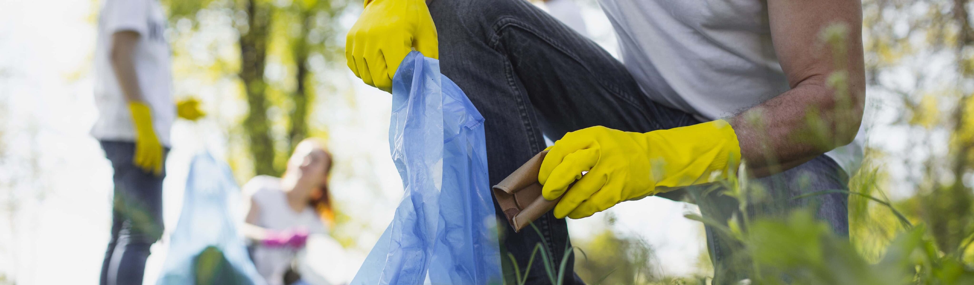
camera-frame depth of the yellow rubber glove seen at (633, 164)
0.458 meters
